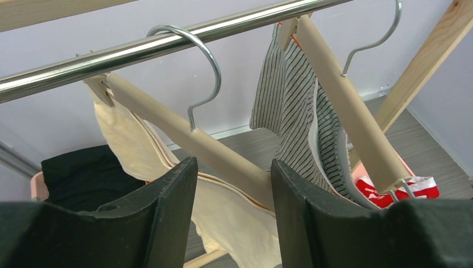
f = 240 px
the bar at pixel <27, 83> horizontal side vs hand ... Left.
the bar at pixel <27, 83> camera depth ... 101 millimeters.
